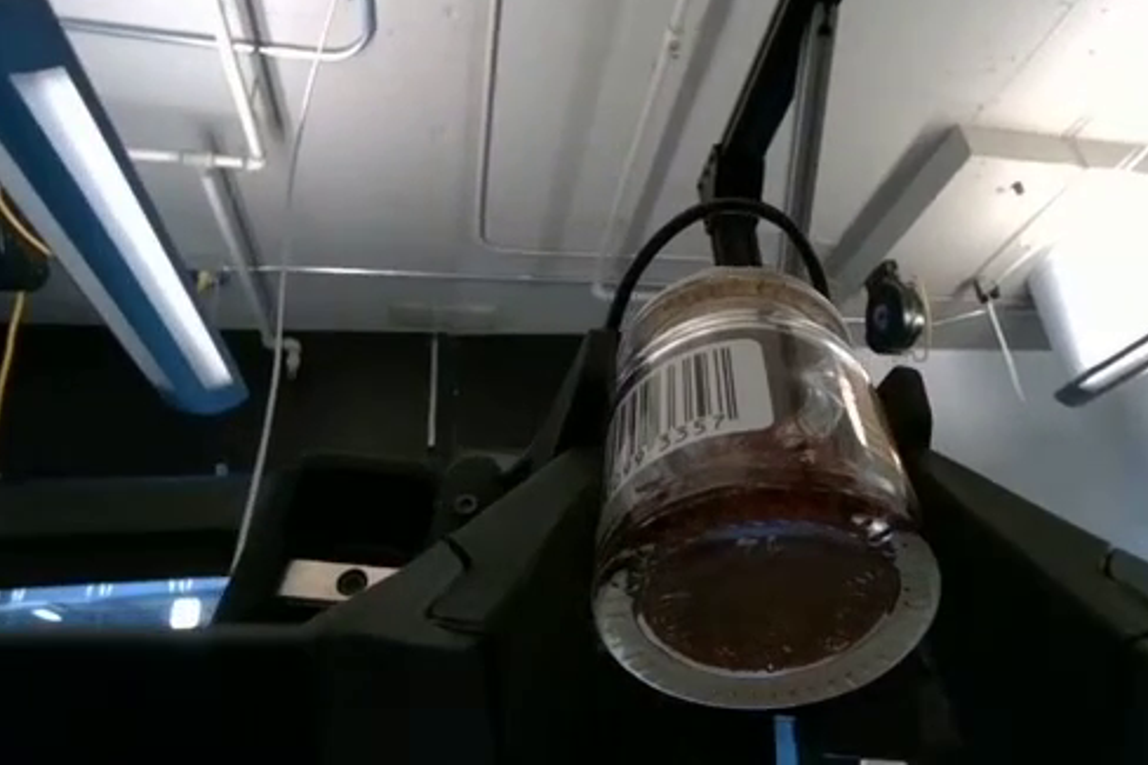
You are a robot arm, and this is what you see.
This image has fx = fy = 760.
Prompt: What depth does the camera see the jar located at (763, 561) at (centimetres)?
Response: 8.2 cm

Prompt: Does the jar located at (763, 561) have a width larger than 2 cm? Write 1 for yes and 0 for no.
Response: 1

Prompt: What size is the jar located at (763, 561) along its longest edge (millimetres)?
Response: 62 mm

